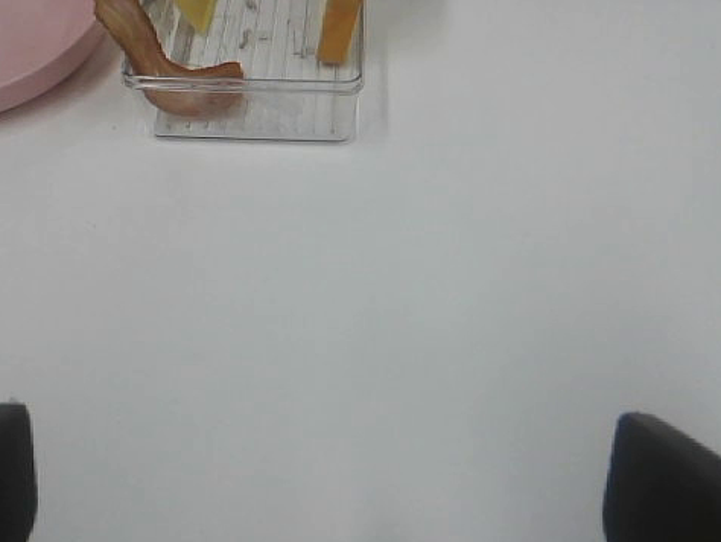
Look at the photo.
Q1. The spot at pixel 339,230 farther than the spot at pixel 95,503 by?
A1. ~8.5 centimetres.

Q2. What distance is the spot at pixel 195,201 from the camera at?
A2. ~41.8 centimetres.

Q3. What distance separates the spot at pixel 139,264 from the spot at pixel 584,47?
A3. ~31.2 centimetres.

Q4. Is the spot at pixel 584,47 farther from the camera than the spot at pixel 399,486, or is it the other way around?
A4. The spot at pixel 584,47.

Q5. Depth to the spot at pixel 476,145, please.
A5. ~44.7 centimetres.

Q6. Roughly how far is the spot at pixel 339,230 from the spot at pixel 476,145 in the actual scene?
A6. ~10.1 centimetres.

Q7. The spot at pixel 139,264 is how far from the camera?
A7. ~39.4 centimetres.

Q8. Let me check the distance from the spot at pixel 95,503 to the spot at pixel 399,486.
A8. ~13.1 centimetres.

